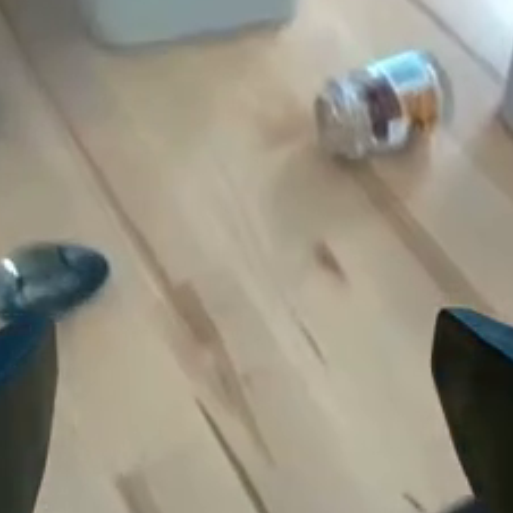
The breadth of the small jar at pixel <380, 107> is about 4.2 cm.
